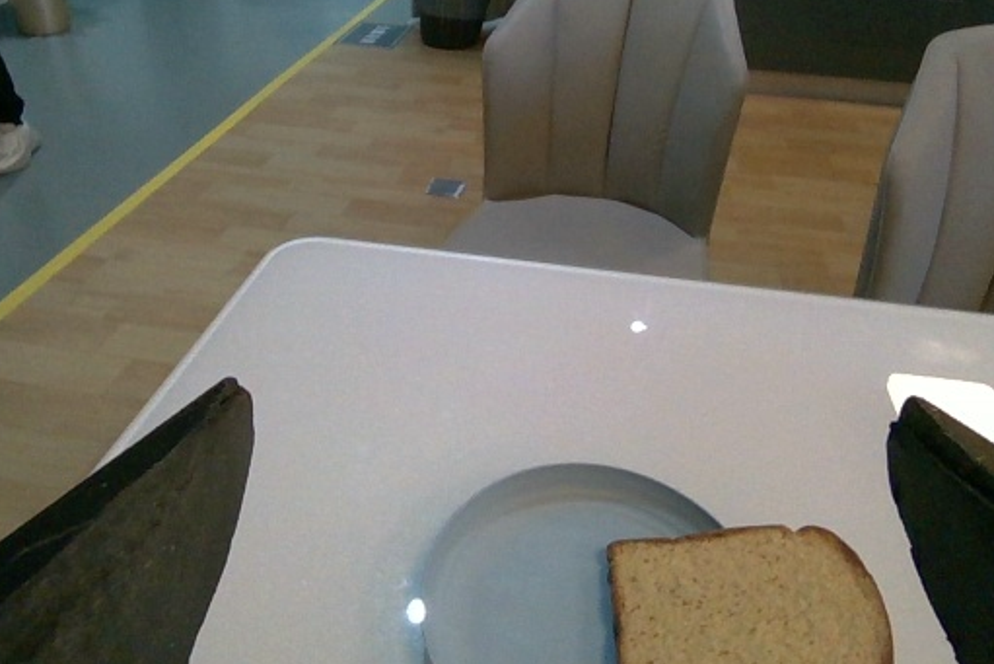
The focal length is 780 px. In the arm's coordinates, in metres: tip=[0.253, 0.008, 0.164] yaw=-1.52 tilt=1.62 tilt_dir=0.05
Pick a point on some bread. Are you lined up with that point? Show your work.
Bread: at (749, 616)
Where the gripper would land if lowered straight down: below the image
Gap right in the image ≈ 0.139 m
Gap up in the image ≈ 0.201 m
Image right, in the arm's axes = (cos(yaw), sin(yaw)) = (cos(-1.52), sin(-1.52)) = (0.051, -0.999)
Image up, in the arm's axes = (-sin(yaw), cos(yaw)) = (0.999, 0.051)
Move = gap right × image right + gap up × image up = 0.139 × (0.051, -0.999) + 0.201 × (0.999, 0.051) = (0.208, -0.129) m
Goal = tip + move = (0.253, 0.008) + (0.208, -0.129) = (0.461, -0.121) m
Length of the move = √(0.208² + (-0.129)²) = 0.245 m
Lined up (within 0.02 m)? 0.245 ≥ 0.02, so no
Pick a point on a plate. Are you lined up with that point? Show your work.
Plate: at (528, 571)
Where the gripper would land if lowered straight down: below the image
Gap right in the image ≈ 0.023 m
Gap up in the image ≈ 0.256 m
Image right, in the arm's axes = (cos(yaw), sin(yaw)) = (cos(-1.52), sin(-1.52)) = (0.051, -0.999)
Image up, in the arm's axes = (-sin(yaw), cos(yaw)) = (0.999, 0.051)
Move = gap right × image right + gap up × image up = 0.023 × (0.051, -0.999) + 0.256 × (0.999, 0.051) = (0.257, -0.010) m
Goal = tip + move = (0.253, 0.008) + (0.257, -0.010) = (0.510, -0.002) m
Length of the move = √(0.257² + (-0.010)²) = 0.257 m
Lined up (within 0.02 m)? 0.257 ≥ 0.02, so no
